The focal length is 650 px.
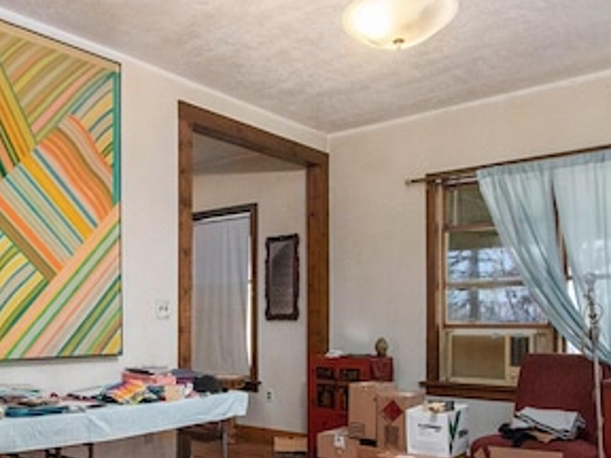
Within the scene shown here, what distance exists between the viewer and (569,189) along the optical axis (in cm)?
506

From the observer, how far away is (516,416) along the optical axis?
4360 mm

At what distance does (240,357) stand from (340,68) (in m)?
3.11

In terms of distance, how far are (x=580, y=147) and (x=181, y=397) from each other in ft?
11.0

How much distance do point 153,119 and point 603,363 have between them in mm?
3365

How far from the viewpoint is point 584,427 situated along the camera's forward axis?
4347 millimetres

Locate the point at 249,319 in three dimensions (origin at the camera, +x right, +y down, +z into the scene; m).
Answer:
(-0.58, 0.91, 6.50)

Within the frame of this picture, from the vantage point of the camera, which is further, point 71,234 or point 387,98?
point 387,98

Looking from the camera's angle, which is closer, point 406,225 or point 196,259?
point 406,225

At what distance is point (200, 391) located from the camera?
3.84 meters

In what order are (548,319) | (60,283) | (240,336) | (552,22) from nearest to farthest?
(60,283) → (552,22) → (548,319) → (240,336)

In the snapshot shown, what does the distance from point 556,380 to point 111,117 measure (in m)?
3.34

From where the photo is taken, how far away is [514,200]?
525cm

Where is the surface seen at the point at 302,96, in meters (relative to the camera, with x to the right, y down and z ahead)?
(-0.06, -0.98, 5.16)

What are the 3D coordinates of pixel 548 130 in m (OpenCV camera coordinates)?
(1.70, -0.68, 5.28)

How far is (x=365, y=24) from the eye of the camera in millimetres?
2737

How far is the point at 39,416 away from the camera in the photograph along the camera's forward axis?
2.69 m

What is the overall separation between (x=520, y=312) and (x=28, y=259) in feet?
12.0

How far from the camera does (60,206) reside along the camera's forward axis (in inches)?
140

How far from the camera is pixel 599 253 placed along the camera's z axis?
4885 millimetres

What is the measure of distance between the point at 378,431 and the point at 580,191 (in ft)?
7.11

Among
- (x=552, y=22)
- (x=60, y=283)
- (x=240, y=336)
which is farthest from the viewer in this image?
(x=240, y=336)

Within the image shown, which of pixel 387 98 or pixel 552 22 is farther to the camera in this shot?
pixel 387 98
